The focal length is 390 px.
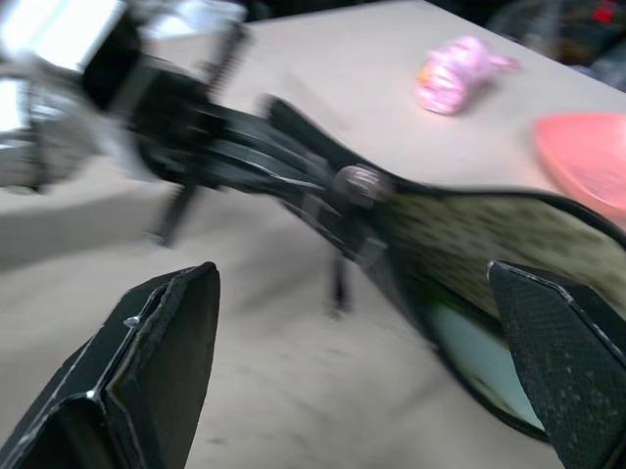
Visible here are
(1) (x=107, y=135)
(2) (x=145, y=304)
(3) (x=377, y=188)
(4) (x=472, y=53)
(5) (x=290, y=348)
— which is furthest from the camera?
(4) (x=472, y=53)

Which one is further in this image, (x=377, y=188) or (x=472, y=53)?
(x=472, y=53)

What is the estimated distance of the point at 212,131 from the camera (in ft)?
0.573

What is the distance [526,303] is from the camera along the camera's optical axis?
8.4 cm

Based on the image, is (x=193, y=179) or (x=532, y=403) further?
(x=193, y=179)

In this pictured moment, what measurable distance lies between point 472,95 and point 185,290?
496 millimetres

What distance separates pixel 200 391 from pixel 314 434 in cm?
14.9

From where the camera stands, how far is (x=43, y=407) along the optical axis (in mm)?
54

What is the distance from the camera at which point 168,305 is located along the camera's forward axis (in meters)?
0.071

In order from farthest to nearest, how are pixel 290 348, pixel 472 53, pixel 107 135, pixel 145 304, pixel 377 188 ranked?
pixel 472 53, pixel 290 348, pixel 107 135, pixel 377 188, pixel 145 304

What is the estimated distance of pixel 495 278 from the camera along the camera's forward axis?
3.85 inches

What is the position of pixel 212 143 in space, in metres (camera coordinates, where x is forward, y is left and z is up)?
(0.175, 0.046, 0.042)

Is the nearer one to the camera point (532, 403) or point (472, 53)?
point (532, 403)

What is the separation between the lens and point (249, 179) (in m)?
0.173

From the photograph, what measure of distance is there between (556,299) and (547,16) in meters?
1.047

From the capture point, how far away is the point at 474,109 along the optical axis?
45.7 cm

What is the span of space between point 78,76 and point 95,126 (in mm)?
47

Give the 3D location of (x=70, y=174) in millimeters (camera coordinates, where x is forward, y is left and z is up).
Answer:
(266, 170, 42)

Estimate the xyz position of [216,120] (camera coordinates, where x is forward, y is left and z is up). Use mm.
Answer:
(173, 43, 51)

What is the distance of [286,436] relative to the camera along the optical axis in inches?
8.14

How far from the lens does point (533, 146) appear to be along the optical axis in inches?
15.98

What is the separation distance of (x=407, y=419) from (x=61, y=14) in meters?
0.240

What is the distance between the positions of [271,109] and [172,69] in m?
0.057
